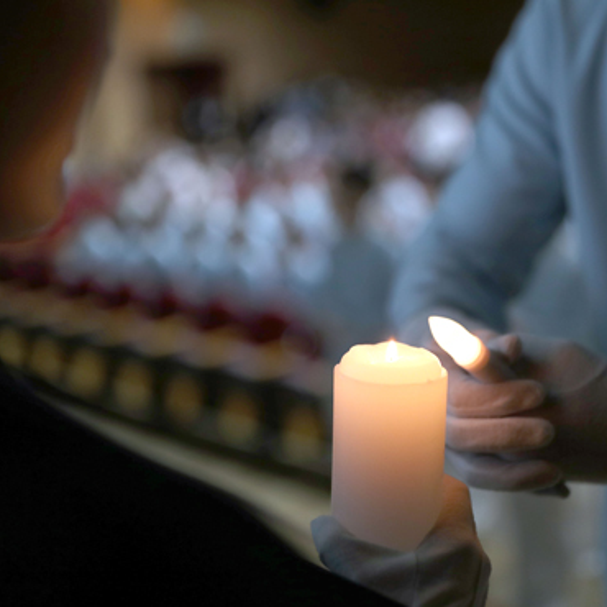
* **length (the white candle at (389,443)):** 13.0cm
* **grip width for the white candle at (389,443):** 6.9cm
* **the white candle at (389,443) depth estimate:** 68.2cm
